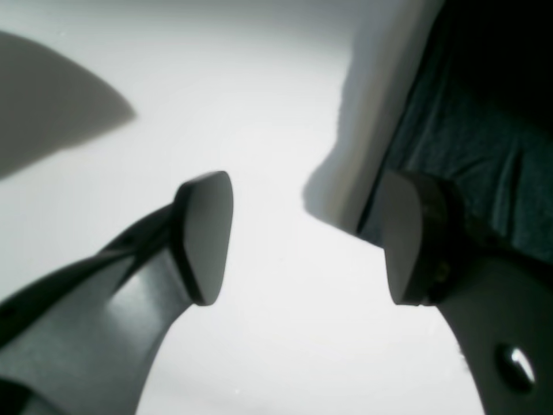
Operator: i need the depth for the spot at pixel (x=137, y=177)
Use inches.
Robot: 5.9 inches
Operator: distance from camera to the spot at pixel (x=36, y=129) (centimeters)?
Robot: 15.0 centimeters
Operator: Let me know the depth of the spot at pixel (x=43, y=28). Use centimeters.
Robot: 15.8 centimeters
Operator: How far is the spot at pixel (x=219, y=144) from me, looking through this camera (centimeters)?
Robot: 15.3 centimeters
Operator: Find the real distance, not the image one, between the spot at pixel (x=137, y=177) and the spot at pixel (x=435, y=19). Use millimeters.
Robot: 180 millimeters
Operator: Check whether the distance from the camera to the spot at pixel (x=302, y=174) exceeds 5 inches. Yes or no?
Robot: yes
